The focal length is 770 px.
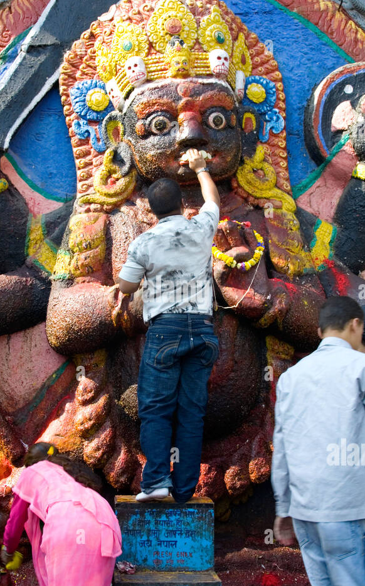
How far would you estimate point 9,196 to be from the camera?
5820 millimetres

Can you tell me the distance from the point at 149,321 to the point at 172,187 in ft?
2.46

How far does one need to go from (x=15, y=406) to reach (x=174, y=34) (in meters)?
2.89

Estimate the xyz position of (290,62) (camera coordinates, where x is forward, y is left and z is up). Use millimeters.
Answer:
(6336, -871, 1864)

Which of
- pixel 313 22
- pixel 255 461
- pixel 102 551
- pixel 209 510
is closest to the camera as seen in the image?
pixel 102 551

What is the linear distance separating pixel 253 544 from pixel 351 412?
7.98ft

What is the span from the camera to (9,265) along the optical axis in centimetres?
577

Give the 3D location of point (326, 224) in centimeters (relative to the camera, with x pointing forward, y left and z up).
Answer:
(605, -112, 53)

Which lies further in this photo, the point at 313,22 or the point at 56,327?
the point at 313,22

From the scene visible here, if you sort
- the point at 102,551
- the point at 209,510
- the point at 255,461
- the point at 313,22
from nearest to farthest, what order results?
the point at 102,551
the point at 209,510
the point at 255,461
the point at 313,22

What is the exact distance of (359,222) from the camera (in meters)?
5.99

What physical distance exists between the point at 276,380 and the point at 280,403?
2.00 meters

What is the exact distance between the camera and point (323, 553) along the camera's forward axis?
3.15 m

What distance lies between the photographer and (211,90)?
5461mm

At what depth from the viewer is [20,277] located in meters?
5.59

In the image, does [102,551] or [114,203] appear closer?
[102,551]

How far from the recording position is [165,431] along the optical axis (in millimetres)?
4068

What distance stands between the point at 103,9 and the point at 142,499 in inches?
157

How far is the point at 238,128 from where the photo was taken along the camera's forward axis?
5694 mm

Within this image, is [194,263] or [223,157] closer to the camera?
[194,263]

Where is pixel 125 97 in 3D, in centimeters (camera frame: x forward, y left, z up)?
(560, 41, 140)

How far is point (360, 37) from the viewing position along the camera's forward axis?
6.42 metres

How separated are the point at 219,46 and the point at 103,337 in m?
2.28
